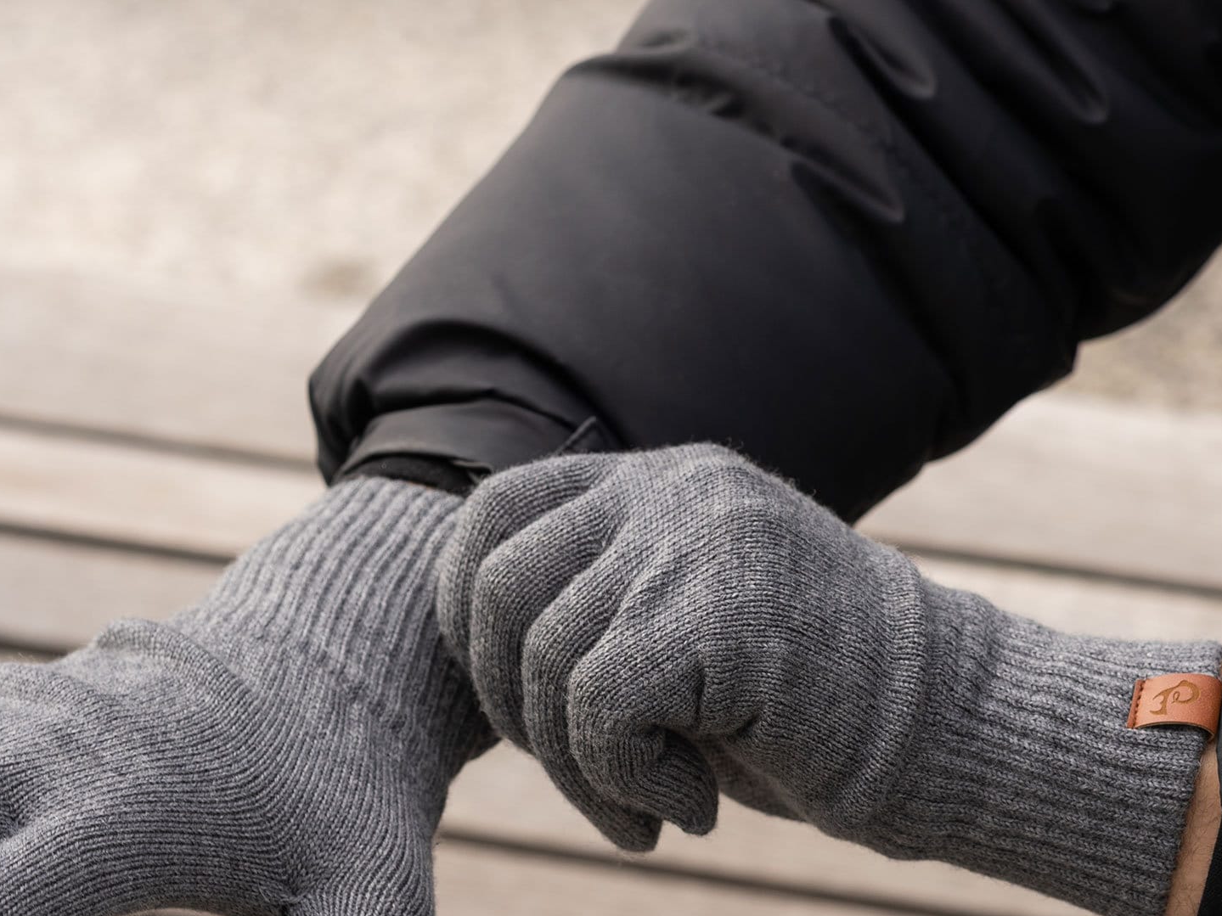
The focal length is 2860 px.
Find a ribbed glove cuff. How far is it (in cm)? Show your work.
Location: (1048, 759)
Endpoints: (926, 582), (1167, 891)
Apparent span = √((1167 − 926)² + (891 − 582)²) = 392 px
True span ≈ 8.4 cm
Depth = focal length × true span / apparent span = 2860 × 8.4 / 392 = 61.3 cm
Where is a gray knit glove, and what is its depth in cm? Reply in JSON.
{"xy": [107, 800], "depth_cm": 60.6}
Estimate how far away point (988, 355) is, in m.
0.696
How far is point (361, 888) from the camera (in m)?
0.627
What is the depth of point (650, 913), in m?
0.835
